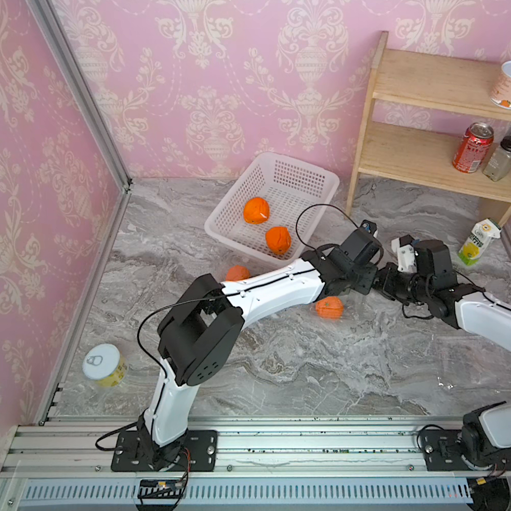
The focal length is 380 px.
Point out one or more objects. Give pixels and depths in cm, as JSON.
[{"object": "wooden shelf", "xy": [418, 155], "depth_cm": 99.4}, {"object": "glass spice jar", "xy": [500, 164], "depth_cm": 89.0}, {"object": "green white juice carton", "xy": [470, 253], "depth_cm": 98.9}, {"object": "red soda can", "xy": [470, 154], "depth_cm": 89.8}, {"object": "white plastic basket", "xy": [296, 191], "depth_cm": 118.6}, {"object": "aluminium frame rail", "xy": [266, 463], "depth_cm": 74.5}]
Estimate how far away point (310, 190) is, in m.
1.157
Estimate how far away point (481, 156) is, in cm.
89.6
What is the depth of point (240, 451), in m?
0.766
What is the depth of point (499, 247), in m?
1.068
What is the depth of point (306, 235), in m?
0.962
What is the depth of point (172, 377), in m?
0.536
